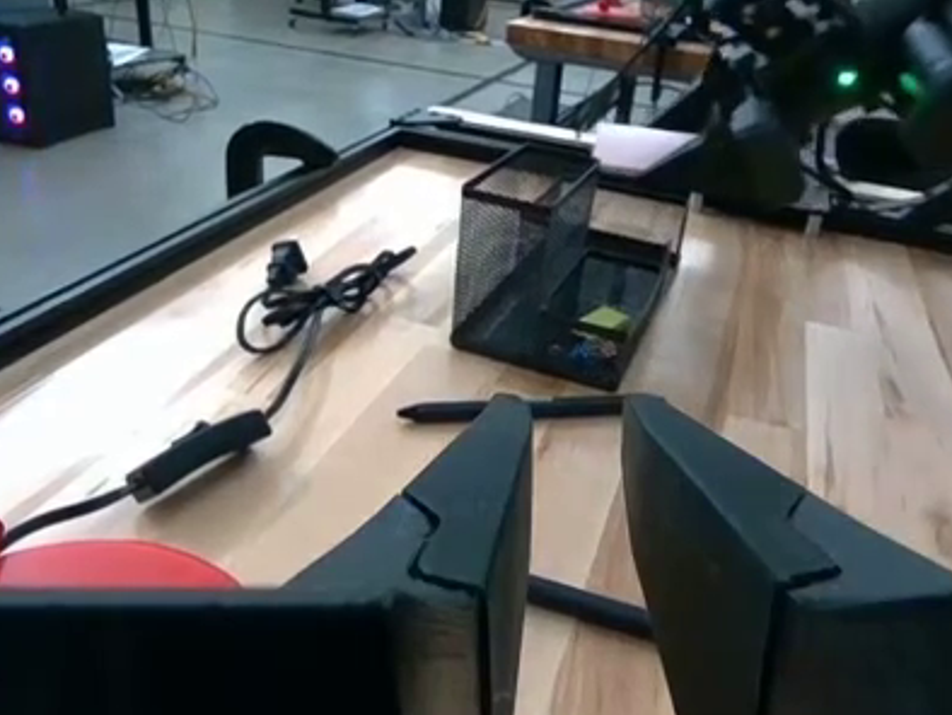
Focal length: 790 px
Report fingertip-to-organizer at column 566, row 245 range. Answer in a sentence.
It's 37.8 cm.

